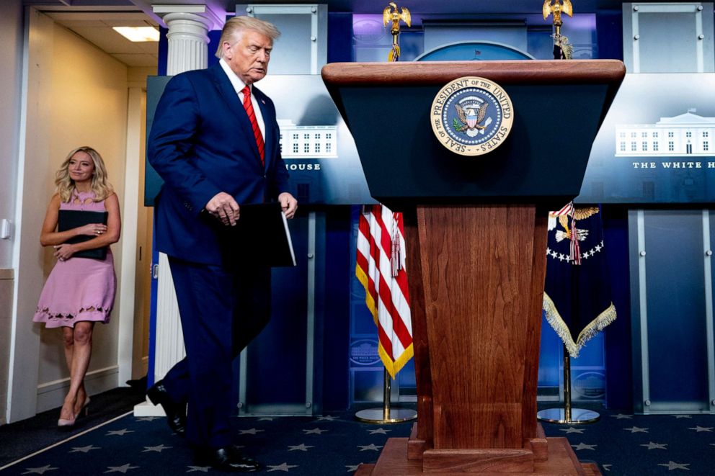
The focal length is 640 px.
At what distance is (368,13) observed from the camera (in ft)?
11.3

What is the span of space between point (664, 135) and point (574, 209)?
1.98 ft

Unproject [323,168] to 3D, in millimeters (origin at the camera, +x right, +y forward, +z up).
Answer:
(-167, 3168, 349)

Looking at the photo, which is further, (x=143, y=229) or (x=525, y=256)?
(x=143, y=229)

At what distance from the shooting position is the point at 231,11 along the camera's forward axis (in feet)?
11.1

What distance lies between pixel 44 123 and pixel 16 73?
1.03 feet

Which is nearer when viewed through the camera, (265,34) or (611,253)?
(265,34)

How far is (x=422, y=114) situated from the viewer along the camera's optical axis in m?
1.26

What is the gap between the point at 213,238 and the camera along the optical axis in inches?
79.1

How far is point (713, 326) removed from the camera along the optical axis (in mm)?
3139

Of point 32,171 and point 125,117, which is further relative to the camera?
point 125,117

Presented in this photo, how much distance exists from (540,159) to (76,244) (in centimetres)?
266

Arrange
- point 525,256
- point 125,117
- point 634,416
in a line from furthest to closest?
1. point 125,117
2. point 634,416
3. point 525,256

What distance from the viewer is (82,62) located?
4102mm

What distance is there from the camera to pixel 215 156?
204cm

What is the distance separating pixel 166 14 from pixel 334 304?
1.73m

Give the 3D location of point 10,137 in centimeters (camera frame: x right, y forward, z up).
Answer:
(-181, 331, 52)

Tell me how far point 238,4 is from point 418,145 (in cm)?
238

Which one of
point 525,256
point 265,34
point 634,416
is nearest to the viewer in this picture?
point 525,256

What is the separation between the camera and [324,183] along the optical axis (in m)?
3.17

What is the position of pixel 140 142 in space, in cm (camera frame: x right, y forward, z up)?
(-156, 456, 69)

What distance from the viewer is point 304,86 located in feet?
10.5

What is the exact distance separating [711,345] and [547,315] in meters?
0.88
